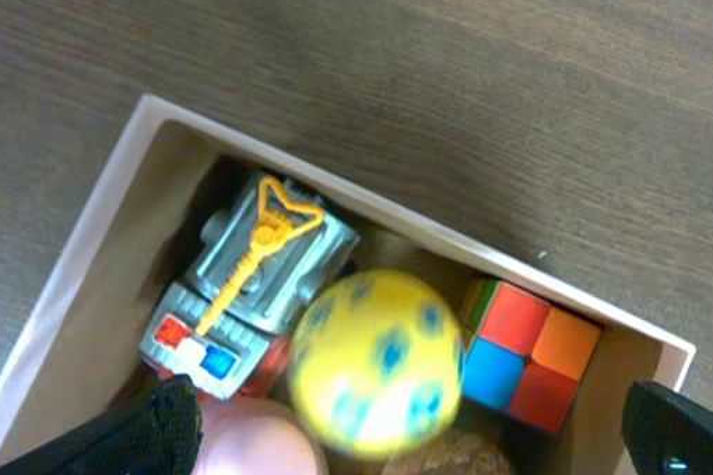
[INFO] lateral correction for the colour cube at [534, 341]: right 4.9 cm
[INFO] TCP advance needed to reach the colour cube at [534, 341]: 8.3 cm
